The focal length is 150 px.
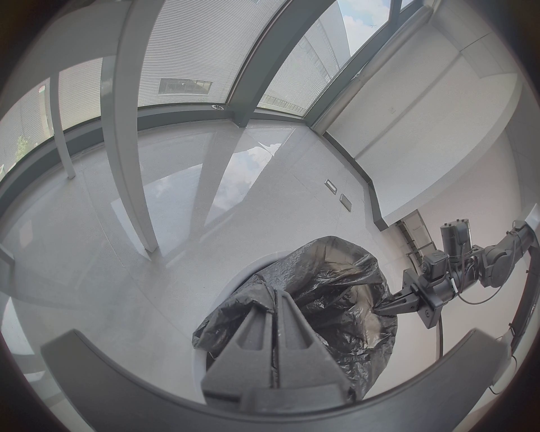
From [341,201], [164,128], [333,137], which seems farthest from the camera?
[333,137]

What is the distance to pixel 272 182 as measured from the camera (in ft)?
2.123

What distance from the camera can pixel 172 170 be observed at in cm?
40.3

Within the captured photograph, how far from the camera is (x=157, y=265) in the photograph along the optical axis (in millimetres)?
264

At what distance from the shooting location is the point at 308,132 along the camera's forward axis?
5.290ft

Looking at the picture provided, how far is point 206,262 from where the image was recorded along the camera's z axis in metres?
0.330

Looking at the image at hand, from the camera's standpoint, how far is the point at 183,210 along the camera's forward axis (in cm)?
36.4

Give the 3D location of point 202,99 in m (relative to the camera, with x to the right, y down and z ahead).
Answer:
(-0.349, -0.611, 0.584)

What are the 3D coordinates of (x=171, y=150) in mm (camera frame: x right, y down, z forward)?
(-355, -237, 433)

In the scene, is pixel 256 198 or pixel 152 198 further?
pixel 256 198

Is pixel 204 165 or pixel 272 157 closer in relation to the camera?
pixel 204 165

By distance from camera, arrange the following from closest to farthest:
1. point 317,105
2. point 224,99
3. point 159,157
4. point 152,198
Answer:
1. point 152,198
2. point 159,157
3. point 224,99
4. point 317,105

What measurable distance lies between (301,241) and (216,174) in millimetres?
401

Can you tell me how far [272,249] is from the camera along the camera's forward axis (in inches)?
18.00

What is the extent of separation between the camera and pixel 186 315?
246 millimetres

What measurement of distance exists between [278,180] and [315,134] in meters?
1.565

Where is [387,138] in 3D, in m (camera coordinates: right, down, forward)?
(1.731, -1.147, 1.599)

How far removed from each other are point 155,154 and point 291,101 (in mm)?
1440

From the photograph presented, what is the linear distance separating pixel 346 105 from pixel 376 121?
53.4 cm

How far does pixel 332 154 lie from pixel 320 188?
105.5 cm

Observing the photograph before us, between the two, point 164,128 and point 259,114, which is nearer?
point 164,128

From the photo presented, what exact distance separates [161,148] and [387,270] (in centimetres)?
152.9

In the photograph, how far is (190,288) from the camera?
0.281 m
